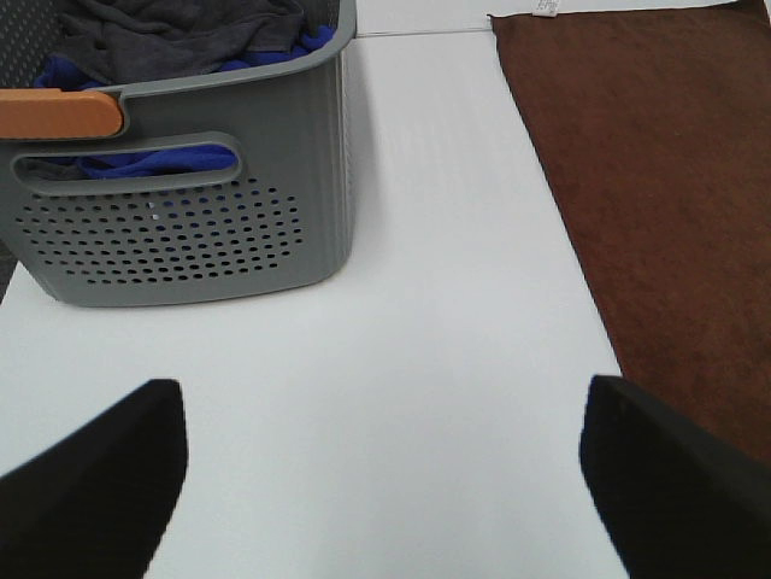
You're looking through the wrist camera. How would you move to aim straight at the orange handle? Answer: Left: 15.3 centimeters, up: 3.7 centimeters
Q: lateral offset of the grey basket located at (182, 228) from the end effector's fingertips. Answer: Left: 12.1 centimeters
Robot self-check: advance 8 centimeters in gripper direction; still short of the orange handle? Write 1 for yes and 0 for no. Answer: 1
